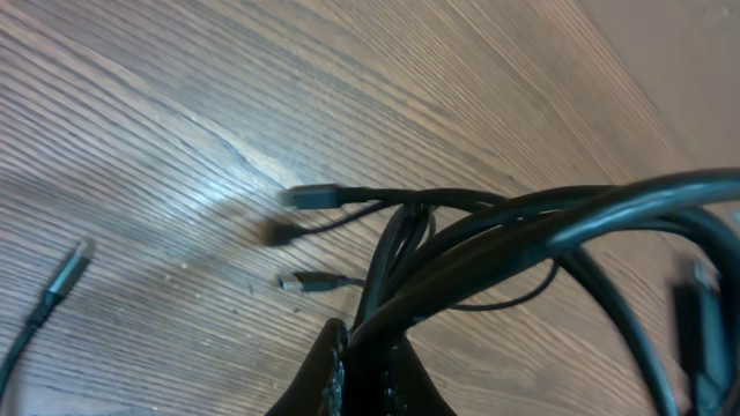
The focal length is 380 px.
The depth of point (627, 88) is 20.5in.
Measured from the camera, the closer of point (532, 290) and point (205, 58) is point (205, 58).
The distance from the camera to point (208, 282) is 8.9in.
